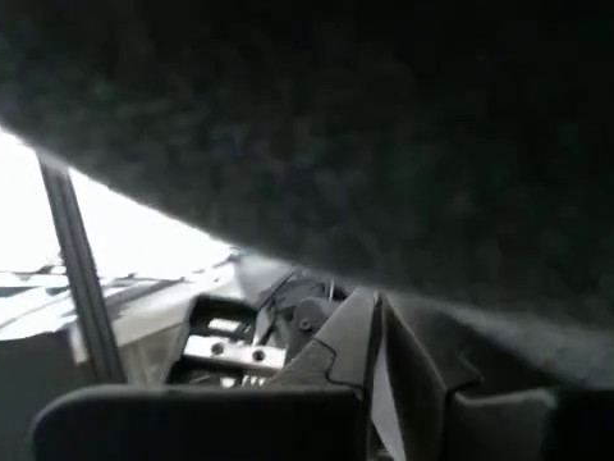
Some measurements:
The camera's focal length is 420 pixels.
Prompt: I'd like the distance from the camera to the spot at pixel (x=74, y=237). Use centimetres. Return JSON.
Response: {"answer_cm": 62.8}

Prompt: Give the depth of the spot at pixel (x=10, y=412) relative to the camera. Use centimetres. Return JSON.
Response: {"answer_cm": 242.9}

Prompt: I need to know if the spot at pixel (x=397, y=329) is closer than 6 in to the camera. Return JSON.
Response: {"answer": true}

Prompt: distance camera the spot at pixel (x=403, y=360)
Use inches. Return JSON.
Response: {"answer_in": 3.2}

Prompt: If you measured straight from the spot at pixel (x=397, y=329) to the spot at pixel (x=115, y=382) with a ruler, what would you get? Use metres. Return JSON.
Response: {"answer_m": 0.626}

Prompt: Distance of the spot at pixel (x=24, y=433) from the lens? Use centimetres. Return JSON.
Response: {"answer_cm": 243.7}

